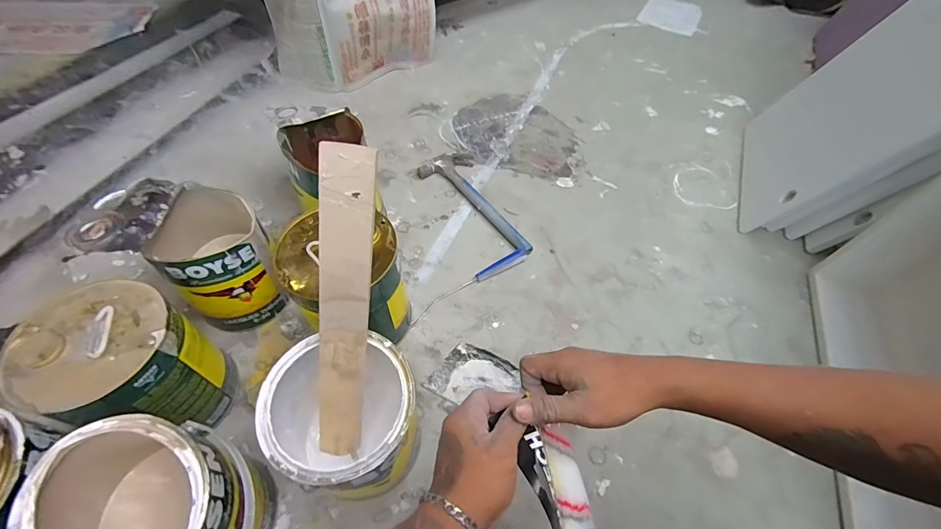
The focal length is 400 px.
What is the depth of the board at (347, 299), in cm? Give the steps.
Edges: (347, 143), (343, 457)
Physical span ≈ 34.8 cm
Span in pixels = √((347 - 343)² + (457 - 143)²) = 314 px
Depth = focal length × physical span / span in pixels = 400 × 34.8 / 314 = 44.3 cm
